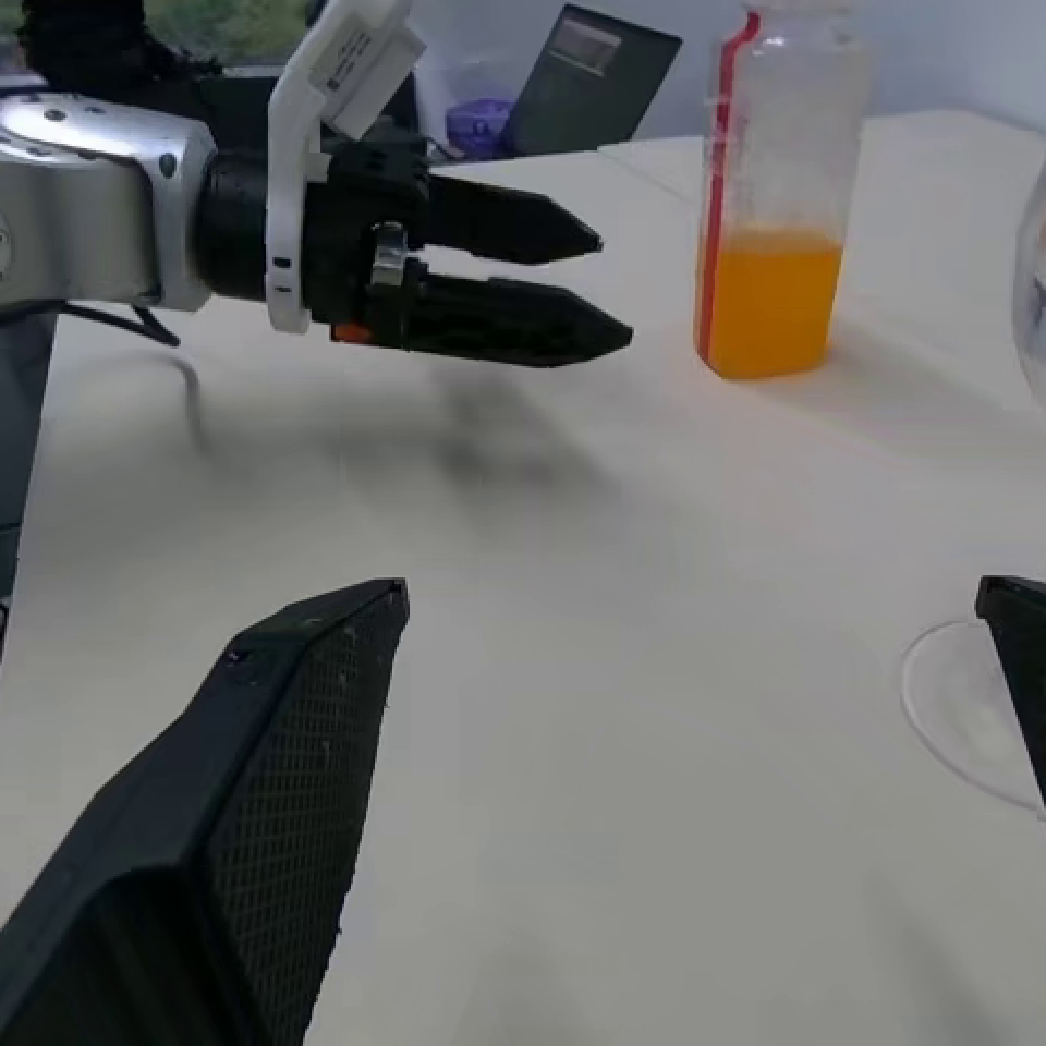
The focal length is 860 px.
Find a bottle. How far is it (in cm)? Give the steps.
Position in the image: (781, 186)
Opposite edges: (710, 182), (851, 199)
Size in pixels = √((851 - 710)² + (199 - 182)²) = 142 px
Actual size ≈ 5.8 cm
Distance from the camera = focal length × actual size / size in pixels = 860 × 5.8 / 142 = 35.1 cm
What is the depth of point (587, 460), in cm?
33.1
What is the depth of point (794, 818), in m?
0.206
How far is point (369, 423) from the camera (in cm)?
35.2
